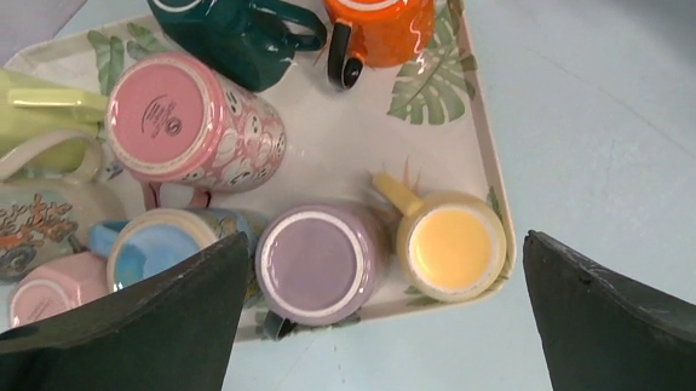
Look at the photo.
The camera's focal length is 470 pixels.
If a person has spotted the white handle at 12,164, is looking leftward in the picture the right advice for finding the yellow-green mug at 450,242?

No

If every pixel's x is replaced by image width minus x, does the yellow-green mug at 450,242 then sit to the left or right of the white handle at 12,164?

Left

